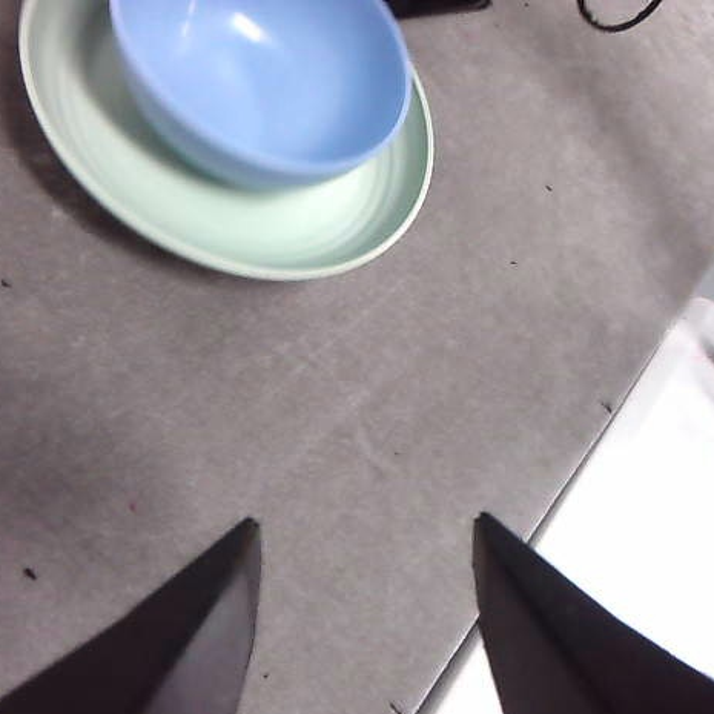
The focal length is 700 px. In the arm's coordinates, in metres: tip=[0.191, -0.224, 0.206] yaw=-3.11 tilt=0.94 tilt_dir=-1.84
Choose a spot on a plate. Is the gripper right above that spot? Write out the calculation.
Plate: at (251, 231)
Spot straight below the gripper: (196, 667)
Offset right in the image ≈ -0.001 m
Offset up in the image ≈ 0.204 m
Image right, in the arm's axes = (cos(yaw), sin(yaw)) = (cos(-3.11), sin(-3.11)) = (-1.000, -0.032)
Image up, in the arm's axes = (-sin(yaw), cos(yaw)) = (0.032, -1.000)
Move = offset right · image right + offset up · image up = -0.001 · (-1.000, -0.032) + 0.204 · (0.032, -1.000) = (0.008, -0.204) m
New position = tip + move = (0.191, -0.224) + (0.008, -0.204) = (0.199, -0.428) m
Length of the move = √(0.008² + (-0.204)²) = 0.204 m
Lined up (within 0.02 m)? 0.204 ≥ 0.02, so no
